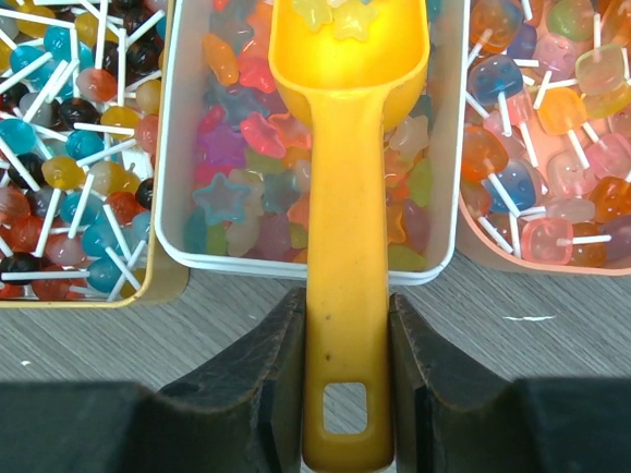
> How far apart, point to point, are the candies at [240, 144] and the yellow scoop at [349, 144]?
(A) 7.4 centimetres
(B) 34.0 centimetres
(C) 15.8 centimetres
(A)
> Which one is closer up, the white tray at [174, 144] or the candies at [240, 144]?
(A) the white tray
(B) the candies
(A)
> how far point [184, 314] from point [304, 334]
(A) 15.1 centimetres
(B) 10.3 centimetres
(B)
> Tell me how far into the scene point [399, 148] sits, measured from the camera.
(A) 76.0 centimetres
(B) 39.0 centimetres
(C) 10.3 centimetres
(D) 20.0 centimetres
(D)
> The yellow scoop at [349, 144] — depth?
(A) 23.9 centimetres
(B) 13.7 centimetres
(B)
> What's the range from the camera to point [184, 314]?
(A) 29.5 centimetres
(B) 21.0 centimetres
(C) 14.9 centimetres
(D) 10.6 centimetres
(B)
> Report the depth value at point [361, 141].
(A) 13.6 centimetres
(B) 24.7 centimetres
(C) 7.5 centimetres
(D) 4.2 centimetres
(A)
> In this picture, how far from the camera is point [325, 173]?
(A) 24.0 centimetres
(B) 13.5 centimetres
(B)
